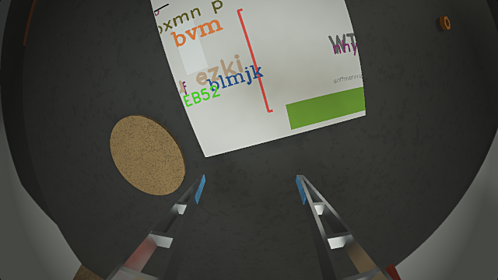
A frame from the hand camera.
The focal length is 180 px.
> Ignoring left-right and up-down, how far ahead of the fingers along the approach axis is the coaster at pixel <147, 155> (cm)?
Close to 4.1 centimetres.
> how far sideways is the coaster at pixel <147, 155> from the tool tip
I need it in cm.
Around 10.3 centimetres left.
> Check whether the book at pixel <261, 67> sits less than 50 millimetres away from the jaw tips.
no
